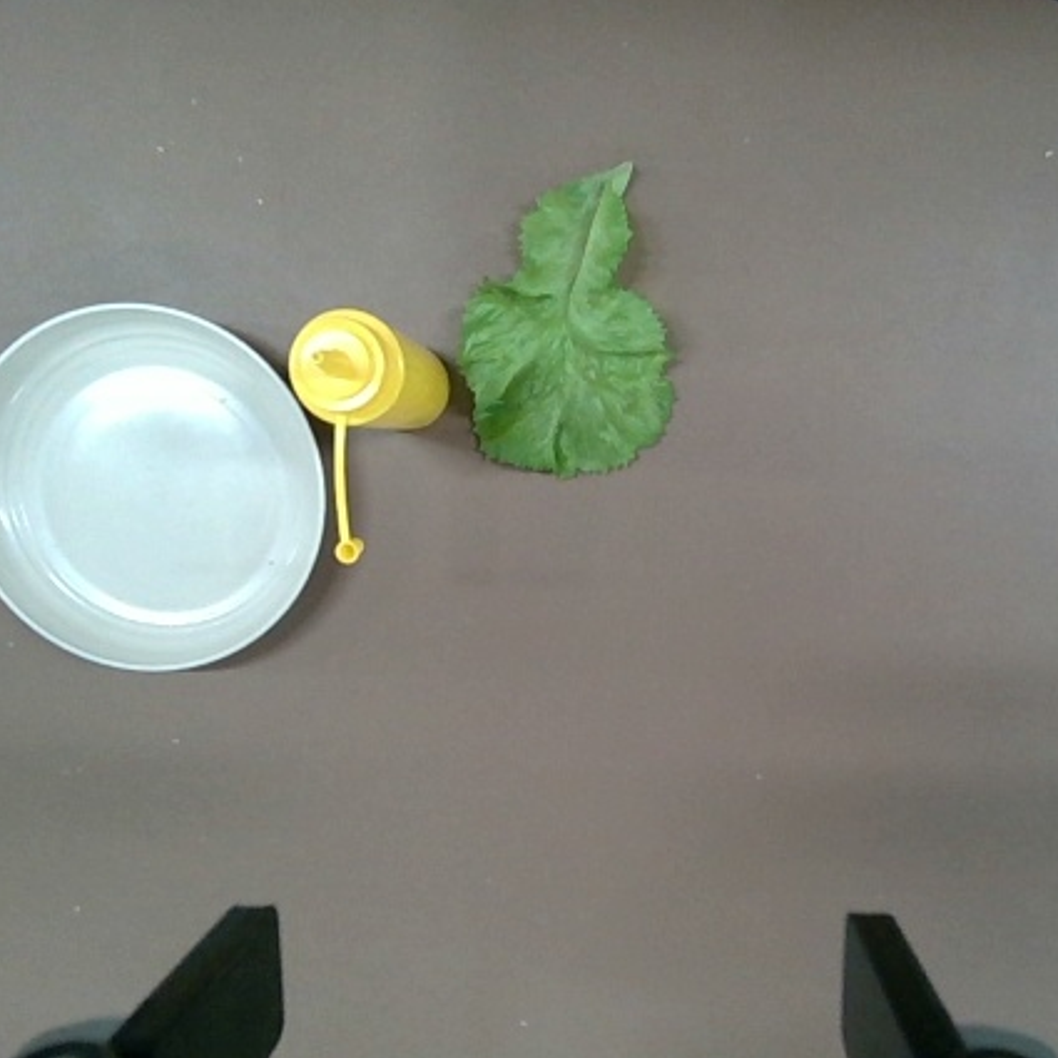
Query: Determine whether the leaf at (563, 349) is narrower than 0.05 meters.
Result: No
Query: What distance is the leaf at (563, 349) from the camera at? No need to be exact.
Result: 52 centimeters
